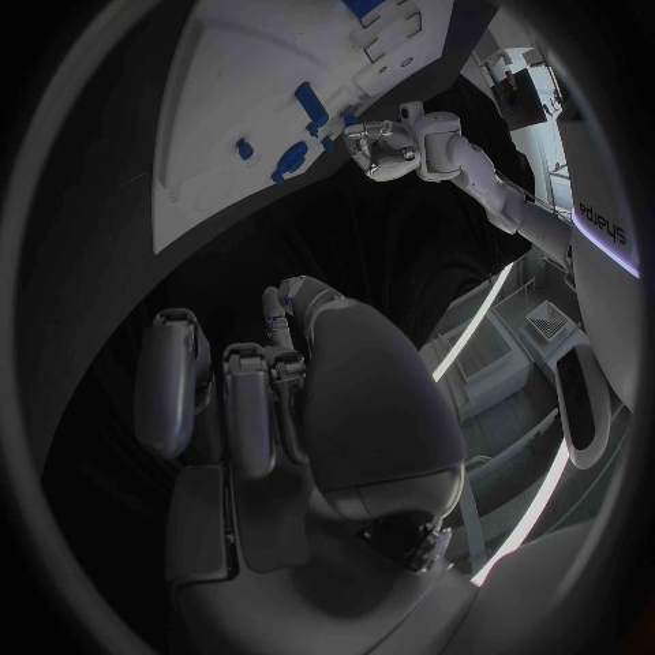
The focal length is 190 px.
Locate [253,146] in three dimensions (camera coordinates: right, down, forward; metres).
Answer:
(-0.080, -0.165, 0.165)

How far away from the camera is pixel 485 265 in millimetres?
1140

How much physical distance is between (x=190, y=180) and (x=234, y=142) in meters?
0.06

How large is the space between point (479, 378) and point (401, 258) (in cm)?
171.4

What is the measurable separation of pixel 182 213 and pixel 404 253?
43.14 inches

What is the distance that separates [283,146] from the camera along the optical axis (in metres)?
0.23

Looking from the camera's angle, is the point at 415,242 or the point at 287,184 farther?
the point at 415,242

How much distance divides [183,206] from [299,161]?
21.1 cm

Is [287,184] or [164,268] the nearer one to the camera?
[164,268]

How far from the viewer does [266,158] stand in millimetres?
230

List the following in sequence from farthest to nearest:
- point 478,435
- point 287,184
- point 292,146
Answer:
1. point 478,435
2. point 287,184
3. point 292,146

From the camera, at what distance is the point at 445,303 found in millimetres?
1243

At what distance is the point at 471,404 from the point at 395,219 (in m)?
1.97

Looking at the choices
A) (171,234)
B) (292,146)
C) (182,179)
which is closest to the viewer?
(182,179)

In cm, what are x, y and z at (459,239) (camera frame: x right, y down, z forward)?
(96.4, -48.8, 103.4)

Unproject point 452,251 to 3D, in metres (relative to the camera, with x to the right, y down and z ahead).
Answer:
(0.911, -0.417, 1.064)

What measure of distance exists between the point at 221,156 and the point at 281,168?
0.17 metres

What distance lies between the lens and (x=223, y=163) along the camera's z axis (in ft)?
0.46

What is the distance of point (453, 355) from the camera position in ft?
4.75

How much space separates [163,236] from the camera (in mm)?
167

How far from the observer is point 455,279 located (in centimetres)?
115.9

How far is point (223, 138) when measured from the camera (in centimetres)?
11.2

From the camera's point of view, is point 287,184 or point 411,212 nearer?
point 287,184
